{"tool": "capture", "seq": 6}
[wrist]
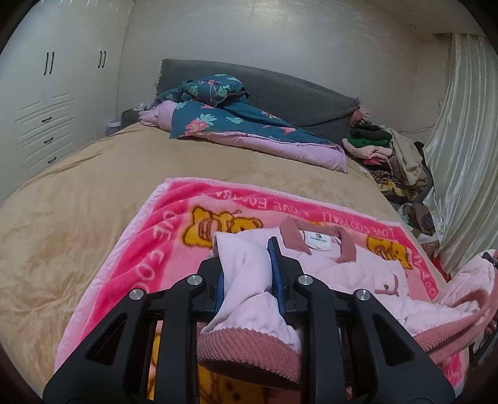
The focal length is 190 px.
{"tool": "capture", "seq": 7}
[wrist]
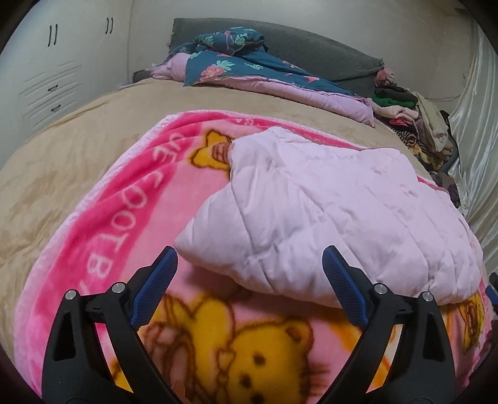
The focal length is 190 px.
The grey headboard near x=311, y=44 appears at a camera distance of 4 feet.
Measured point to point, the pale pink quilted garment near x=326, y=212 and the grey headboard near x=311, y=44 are 6 feet apart.
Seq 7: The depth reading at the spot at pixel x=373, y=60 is 4 feet.
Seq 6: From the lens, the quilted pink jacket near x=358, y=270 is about 1 foot away.
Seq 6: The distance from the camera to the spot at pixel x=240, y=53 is 5 feet.
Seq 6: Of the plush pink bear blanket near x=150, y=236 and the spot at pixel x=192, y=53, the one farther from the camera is the spot at pixel x=192, y=53.
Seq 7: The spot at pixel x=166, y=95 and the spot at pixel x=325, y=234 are 3 feet apart.
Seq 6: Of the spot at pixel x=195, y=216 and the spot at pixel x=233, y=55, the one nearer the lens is the spot at pixel x=195, y=216.
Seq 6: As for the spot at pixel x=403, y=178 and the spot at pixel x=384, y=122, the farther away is the spot at pixel x=384, y=122.
